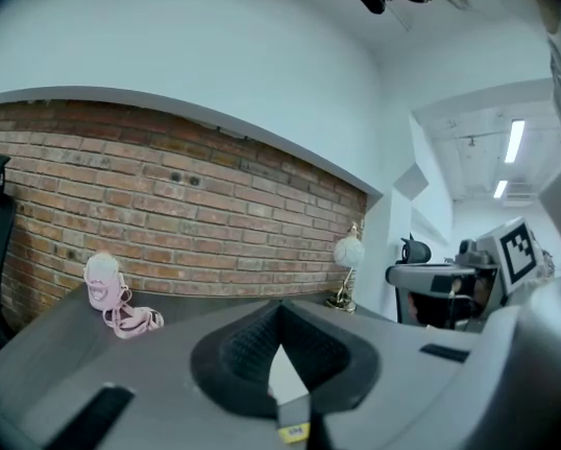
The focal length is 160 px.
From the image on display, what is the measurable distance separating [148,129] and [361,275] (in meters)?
1.387

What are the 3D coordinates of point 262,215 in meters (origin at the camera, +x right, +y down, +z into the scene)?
(-0.079, -0.041, 0.678)

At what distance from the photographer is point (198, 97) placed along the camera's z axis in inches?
15.62

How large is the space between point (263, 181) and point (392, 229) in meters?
0.862

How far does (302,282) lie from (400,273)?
700 mm

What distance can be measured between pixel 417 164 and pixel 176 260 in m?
1.373

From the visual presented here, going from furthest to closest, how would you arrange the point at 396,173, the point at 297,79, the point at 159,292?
the point at 396,173 → the point at 297,79 → the point at 159,292

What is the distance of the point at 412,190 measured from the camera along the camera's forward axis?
0.961 metres

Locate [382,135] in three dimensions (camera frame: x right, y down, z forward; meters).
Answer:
(0.753, -0.665, 0.952)

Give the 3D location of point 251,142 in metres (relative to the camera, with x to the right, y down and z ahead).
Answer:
(-0.125, -0.360, 0.635)

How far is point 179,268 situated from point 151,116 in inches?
23.53

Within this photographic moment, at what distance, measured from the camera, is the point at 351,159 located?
2.497 feet

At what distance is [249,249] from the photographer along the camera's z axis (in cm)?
65.6

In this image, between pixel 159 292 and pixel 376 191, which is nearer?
pixel 159 292

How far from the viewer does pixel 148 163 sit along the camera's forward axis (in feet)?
1.472

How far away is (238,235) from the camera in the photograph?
2.066 ft

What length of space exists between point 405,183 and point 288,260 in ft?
3.101

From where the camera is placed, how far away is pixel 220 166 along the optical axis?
580mm

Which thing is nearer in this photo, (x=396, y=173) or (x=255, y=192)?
(x=255, y=192)

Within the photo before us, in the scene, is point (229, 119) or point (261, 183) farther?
point (261, 183)

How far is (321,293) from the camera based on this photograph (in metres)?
0.840

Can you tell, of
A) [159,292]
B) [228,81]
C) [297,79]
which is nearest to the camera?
[228,81]

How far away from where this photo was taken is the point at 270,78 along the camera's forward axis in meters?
0.513
